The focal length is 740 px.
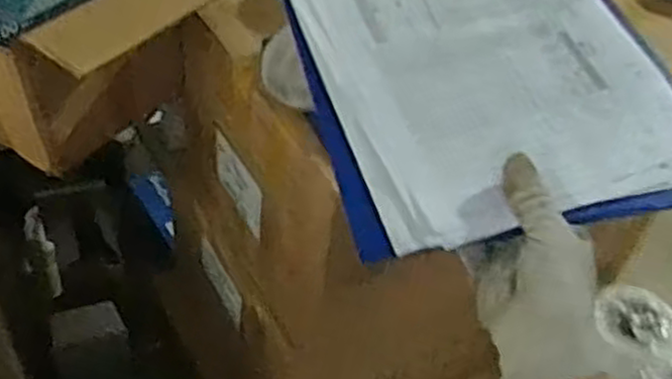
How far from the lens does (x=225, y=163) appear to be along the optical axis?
100.7 centimetres

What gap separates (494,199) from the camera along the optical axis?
18.79 inches

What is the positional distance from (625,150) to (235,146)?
1.817 ft

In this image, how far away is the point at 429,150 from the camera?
1.601ft

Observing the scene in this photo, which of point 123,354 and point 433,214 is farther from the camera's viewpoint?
point 123,354

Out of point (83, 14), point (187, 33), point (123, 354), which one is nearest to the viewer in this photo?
point (83, 14)

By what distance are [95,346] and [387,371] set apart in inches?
19.88

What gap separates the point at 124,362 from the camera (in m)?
1.23

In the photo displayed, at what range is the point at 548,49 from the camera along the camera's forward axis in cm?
54.8

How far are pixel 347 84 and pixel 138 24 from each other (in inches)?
16.70

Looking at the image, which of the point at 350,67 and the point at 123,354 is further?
the point at 123,354

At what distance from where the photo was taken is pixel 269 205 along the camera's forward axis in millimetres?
918

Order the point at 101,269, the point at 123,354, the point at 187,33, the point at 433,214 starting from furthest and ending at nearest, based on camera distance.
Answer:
the point at 101,269 > the point at 123,354 > the point at 187,33 > the point at 433,214

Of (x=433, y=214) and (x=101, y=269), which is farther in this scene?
(x=101, y=269)

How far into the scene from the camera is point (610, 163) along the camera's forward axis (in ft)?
1.64

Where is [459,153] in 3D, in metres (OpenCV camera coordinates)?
(0.080, -0.023, 0.490)

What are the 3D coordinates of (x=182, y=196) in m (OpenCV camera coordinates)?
(-0.258, 0.012, 1.218)

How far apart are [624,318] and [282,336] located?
534 mm

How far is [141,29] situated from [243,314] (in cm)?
44.4

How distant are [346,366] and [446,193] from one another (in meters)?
0.64

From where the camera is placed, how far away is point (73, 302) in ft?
4.47

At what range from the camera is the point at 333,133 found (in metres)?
0.49

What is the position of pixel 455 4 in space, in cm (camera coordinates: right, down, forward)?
(8.8, -13.6, 55.9)
